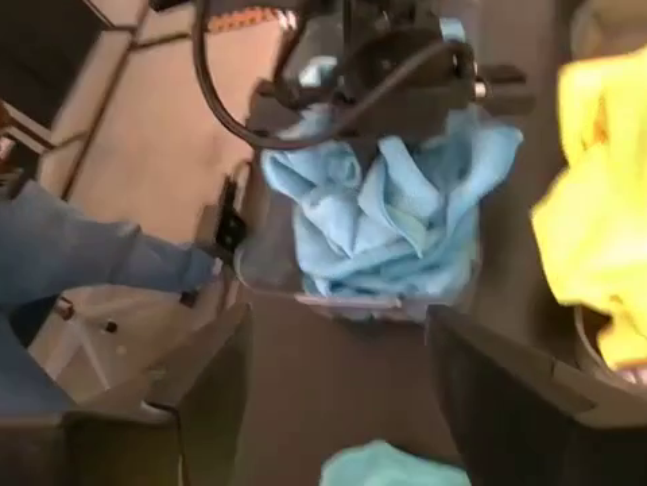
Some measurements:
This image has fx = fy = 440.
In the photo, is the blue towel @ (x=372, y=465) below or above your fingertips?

below

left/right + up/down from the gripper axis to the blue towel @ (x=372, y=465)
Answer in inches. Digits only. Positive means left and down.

-1.5, 7.0

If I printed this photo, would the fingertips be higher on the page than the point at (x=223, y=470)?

yes

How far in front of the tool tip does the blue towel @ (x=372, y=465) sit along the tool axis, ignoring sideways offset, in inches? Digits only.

4.7

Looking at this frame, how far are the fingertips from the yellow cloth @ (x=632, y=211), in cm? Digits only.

17.9

